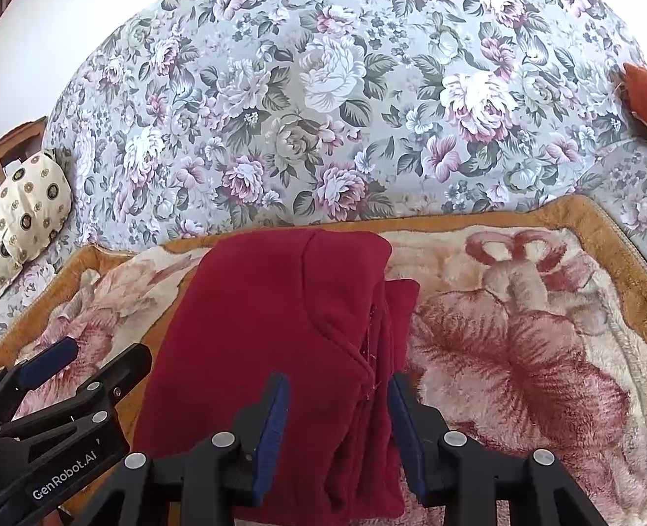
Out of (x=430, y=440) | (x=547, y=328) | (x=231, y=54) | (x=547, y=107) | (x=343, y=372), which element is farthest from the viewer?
(x=231, y=54)

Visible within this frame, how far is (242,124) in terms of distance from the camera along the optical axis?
44.8 centimetres

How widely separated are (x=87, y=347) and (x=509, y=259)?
1.778 feet

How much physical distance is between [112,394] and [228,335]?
96 millimetres

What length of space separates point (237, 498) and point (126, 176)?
65.1 centimetres

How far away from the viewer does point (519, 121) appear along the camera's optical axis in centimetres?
34.7

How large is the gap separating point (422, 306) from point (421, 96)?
1.040 ft

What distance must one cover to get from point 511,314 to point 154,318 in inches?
15.66

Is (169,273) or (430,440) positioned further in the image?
(169,273)

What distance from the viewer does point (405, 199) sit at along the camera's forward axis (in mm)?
430

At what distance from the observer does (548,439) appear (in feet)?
0.428

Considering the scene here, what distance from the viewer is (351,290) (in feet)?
0.643

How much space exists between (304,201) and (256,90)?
21.0 centimetres

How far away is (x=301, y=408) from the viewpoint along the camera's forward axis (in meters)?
0.138

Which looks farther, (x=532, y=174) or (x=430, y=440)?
(x=532, y=174)

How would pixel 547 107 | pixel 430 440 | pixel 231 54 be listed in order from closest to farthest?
1. pixel 430 440
2. pixel 547 107
3. pixel 231 54

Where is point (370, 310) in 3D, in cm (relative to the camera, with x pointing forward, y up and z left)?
(19.2, -3.0, -3.0)

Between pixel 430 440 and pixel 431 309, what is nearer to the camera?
pixel 430 440

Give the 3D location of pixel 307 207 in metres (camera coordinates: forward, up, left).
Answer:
(0.461, 0.086, 0.024)

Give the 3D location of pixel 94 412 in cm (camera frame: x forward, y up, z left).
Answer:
(8.8, -5.7, 9.7)

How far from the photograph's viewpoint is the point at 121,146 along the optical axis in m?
0.510

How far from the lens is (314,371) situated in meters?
0.153

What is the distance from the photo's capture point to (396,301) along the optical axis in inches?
9.61
